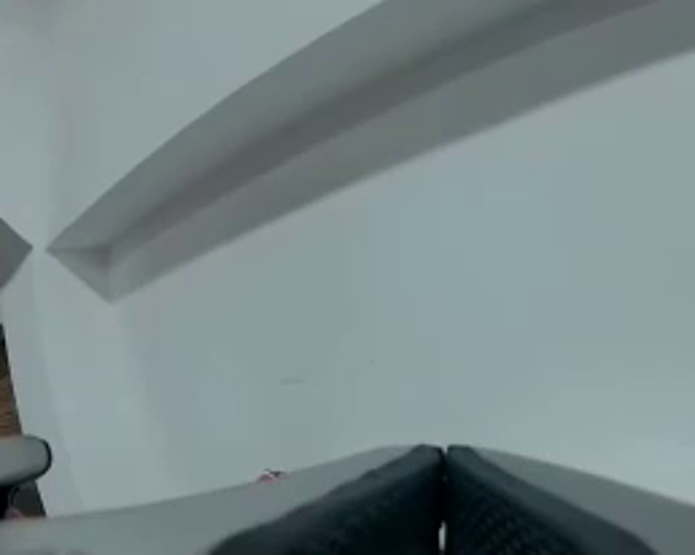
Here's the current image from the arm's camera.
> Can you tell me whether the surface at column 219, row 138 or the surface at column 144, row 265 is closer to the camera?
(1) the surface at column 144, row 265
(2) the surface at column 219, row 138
2
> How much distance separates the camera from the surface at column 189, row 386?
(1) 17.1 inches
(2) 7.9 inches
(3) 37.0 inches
3
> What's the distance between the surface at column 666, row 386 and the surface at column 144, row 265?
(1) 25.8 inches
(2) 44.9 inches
2
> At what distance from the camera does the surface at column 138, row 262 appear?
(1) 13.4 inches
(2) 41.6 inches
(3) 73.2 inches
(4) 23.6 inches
2
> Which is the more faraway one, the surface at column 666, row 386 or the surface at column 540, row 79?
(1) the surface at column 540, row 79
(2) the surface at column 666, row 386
1
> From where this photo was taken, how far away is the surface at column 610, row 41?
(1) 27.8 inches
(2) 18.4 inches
2
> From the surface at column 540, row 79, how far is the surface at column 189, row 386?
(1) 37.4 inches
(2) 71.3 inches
1
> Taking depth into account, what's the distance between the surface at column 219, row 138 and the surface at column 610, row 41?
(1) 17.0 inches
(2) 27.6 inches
2
